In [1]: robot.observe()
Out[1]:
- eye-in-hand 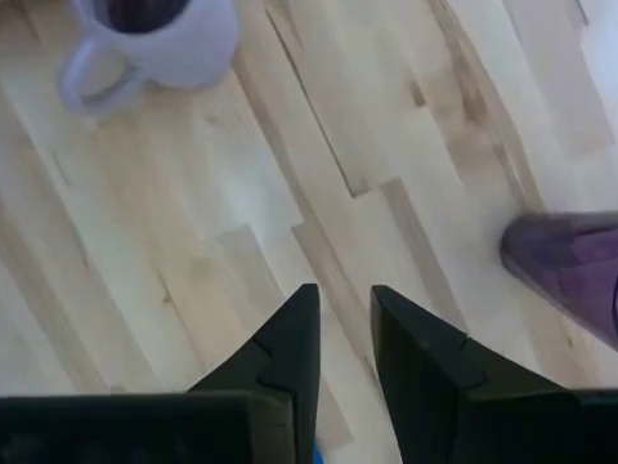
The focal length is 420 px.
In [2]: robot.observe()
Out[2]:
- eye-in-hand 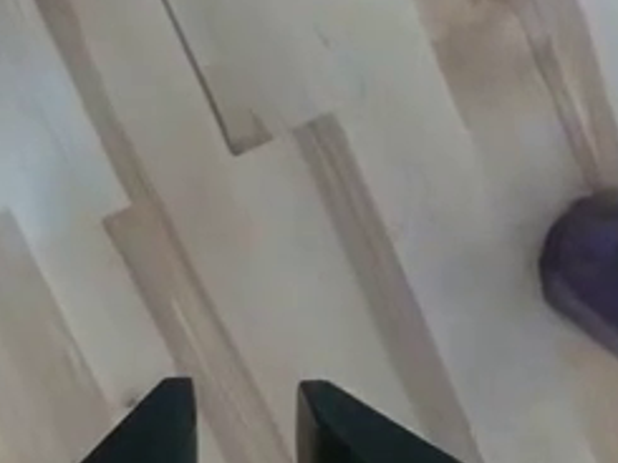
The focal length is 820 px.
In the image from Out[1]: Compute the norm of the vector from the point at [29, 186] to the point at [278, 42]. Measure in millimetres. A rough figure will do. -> about 243 mm
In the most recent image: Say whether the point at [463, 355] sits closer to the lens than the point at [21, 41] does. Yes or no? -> no
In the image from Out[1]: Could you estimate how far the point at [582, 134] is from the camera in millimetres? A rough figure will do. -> about 348 mm
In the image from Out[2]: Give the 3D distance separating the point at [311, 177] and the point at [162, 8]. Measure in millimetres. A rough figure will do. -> about 87 mm
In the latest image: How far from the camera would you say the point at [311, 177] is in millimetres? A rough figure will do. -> about 334 mm
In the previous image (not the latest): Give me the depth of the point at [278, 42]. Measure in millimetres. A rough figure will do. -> about 344 mm
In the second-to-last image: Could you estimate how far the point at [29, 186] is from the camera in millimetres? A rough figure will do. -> about 356 mm
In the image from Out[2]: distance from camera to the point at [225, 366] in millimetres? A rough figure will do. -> about 335 mm
